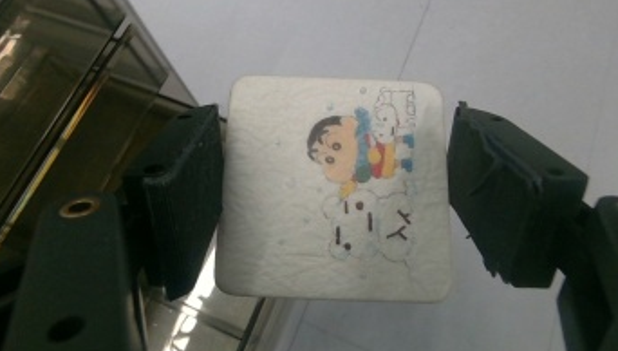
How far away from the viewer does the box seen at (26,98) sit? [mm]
108 millimeters
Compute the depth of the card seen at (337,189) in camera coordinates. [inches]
3.5 inches
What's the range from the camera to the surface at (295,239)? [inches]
3.4 inches
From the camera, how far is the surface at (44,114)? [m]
0.113 meters
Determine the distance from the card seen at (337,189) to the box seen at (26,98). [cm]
9.0 centimeters
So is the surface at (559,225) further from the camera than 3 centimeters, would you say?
yes
